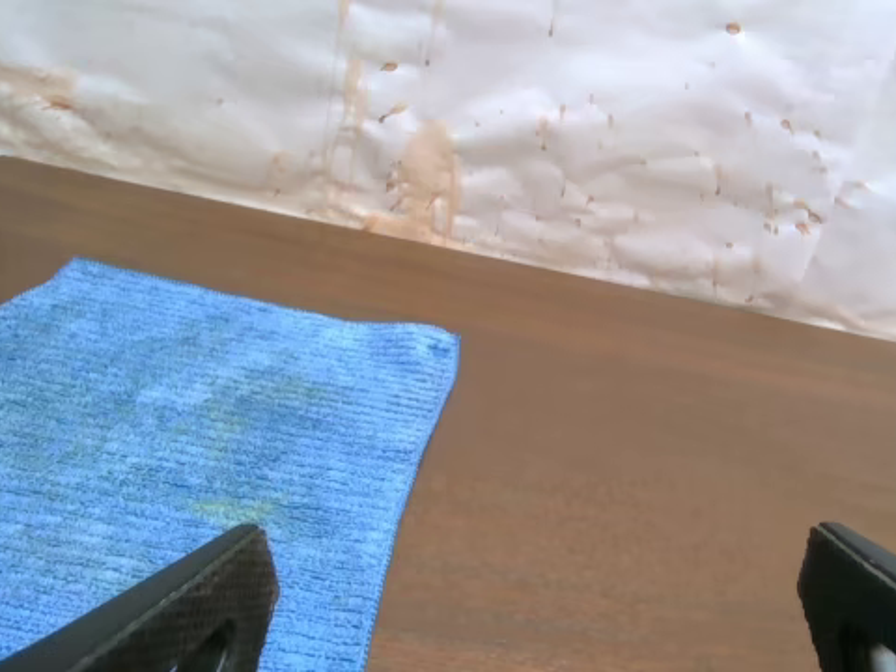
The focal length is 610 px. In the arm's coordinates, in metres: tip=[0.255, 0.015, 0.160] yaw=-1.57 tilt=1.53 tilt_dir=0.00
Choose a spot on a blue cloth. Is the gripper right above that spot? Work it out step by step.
Blue cloth: pixel (168, 411)
Where the gripper would land: below the image
Error right in the image ≈ -0.188 m
Error up in the image ≈ 0.200 m
Image right, in the arm's axes = (cos(yaw), sin(yaw)) = (cos(-1.57), sin(-1.57)) = (0.001, -1.000)
Image up, in the arm's axes = (-sin(yaw), cos(yaw)) = (1.000, 0.001)
Move = error right × image right + error up × image up = -0.188 × (0.001, -1.000) + 0.200 × (1.000, 0.001) = (0.200, 0.188) m
Goal = tip + move = (0.255, 0.015) + (0.200, 0.188) = (0.455, 0.203) m
Distance to move = √(0.200² + 0.188²) = 0.274 m
Lined up (within 0.02 m)? 0.274 ≥ 0.02, so no
